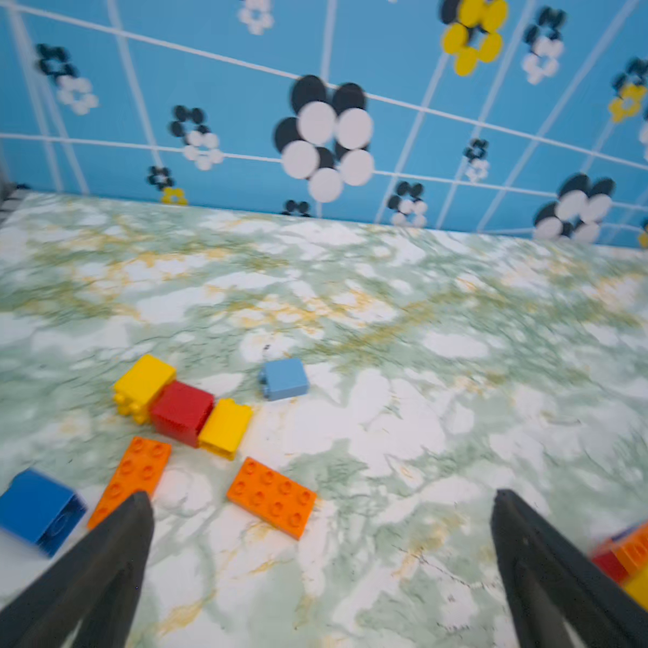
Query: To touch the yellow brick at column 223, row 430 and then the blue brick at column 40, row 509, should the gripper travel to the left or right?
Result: left
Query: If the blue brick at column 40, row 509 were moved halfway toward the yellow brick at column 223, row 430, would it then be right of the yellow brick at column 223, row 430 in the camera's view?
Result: no
